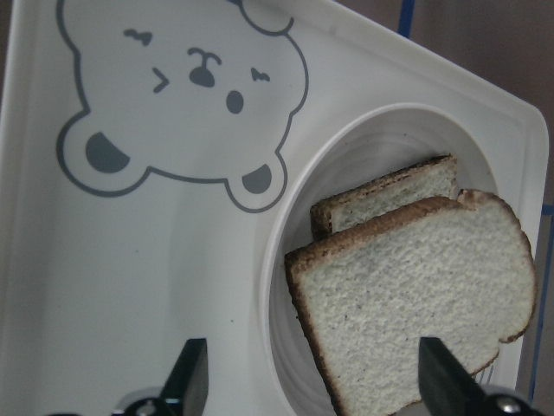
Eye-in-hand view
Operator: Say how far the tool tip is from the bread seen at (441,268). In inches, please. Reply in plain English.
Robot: I'd put it at 3.8 inches.
